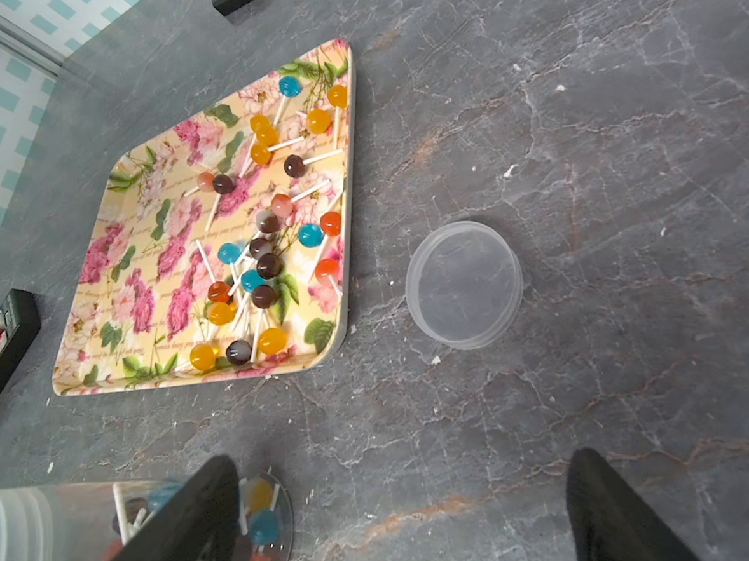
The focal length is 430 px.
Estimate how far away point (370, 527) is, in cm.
19.4
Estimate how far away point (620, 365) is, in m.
0.164
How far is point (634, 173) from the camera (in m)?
0.184
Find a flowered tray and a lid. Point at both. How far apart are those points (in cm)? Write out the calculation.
Flowered tray: pixel (138, 316), depth ~ 33.9 cm
Lid: pixel (465, 271), depth ~ 20.5 cm
Difference across the image ~ 24.2 cm
Depth difference = 33.9 - 20.5 = 13.4 cm
Distance = sqrt(difference across the image**2 + depth difference**2) = sqrt(24.2**2 + 13.4**2) = 27.7 cm
